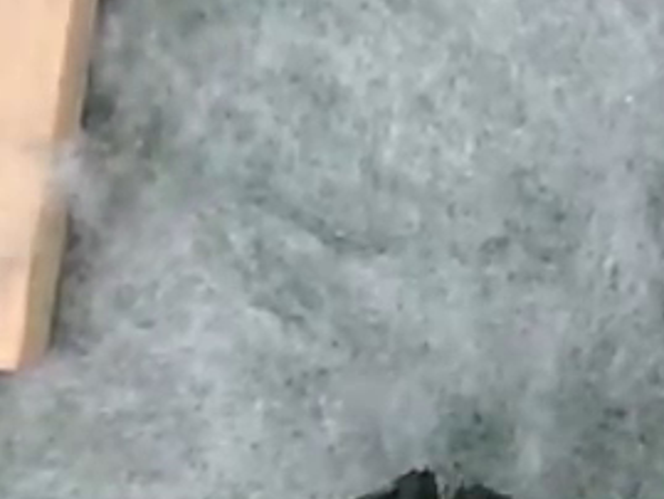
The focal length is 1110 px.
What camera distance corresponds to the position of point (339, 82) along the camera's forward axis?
0.449ft

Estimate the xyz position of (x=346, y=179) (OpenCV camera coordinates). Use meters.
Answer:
(0.002, -0.008, 0.136)

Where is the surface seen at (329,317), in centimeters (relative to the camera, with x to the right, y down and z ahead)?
(0.0, 0.8, 13.6)

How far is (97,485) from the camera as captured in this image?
136 millimetres

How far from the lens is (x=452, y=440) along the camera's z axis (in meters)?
0.134

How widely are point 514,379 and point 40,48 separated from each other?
66 mm

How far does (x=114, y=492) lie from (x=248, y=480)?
0.015m

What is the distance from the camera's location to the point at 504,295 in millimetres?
134

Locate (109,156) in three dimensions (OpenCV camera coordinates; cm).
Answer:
(-2.5, -1.1, 13.8)

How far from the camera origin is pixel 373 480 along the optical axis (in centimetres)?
13.4

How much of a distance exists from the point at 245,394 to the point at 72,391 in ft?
0.065

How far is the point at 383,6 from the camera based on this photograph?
13.7 centimetres

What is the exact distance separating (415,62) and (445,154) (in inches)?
0.45

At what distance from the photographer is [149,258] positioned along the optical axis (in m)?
0.137

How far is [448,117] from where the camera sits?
0.136m

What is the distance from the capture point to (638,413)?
0.133 m

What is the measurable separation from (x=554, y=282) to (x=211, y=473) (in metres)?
0.047
